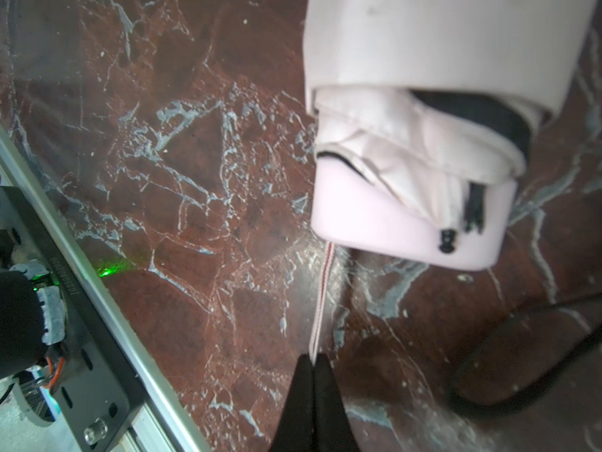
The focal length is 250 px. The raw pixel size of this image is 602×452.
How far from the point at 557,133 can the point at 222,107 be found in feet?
0.421

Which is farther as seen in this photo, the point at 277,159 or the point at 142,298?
the point at 142,298

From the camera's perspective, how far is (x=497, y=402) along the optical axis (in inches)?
3.25

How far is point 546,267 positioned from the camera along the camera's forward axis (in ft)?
0.245

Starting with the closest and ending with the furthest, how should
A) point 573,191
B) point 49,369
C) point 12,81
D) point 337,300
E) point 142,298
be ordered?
1. point 573,191
2. point 337,300
3. point 142,298
4. point 49,369
5. point 12,81

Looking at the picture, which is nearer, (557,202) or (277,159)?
(557,202)

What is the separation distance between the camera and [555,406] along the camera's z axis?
76 mm

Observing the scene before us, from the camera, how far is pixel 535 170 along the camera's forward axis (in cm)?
7.4

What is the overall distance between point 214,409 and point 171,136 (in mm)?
139

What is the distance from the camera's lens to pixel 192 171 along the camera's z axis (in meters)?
0.135

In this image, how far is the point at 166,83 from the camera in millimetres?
139

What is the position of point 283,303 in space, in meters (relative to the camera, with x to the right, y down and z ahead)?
(-0.008, 0.033, 0.117)

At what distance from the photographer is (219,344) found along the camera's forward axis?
135mm

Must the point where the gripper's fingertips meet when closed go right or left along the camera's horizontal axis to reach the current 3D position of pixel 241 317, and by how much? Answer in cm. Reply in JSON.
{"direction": "left", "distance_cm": 3.4}

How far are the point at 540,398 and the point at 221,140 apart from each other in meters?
0.153

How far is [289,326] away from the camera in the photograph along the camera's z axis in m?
0.116

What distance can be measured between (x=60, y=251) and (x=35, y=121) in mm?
96

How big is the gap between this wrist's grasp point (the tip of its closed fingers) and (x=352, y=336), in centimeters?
2.0

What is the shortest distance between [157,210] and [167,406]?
109 millimetres

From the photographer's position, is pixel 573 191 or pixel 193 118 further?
pixel 193 118

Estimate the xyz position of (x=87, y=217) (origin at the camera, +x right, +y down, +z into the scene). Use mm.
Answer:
(-147, -6, 181)

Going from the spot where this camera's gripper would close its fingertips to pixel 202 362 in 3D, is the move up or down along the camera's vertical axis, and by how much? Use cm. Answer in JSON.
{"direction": "down", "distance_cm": 2.0}

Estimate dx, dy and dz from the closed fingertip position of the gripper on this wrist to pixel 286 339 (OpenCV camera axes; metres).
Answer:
(-0.011, -0.001, 0.021)

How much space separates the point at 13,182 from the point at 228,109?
226 millimetres

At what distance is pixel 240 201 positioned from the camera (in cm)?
12.3

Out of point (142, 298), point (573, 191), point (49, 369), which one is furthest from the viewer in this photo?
point (49, 369)

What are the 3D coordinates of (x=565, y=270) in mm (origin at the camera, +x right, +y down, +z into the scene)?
(79, 12, 73)
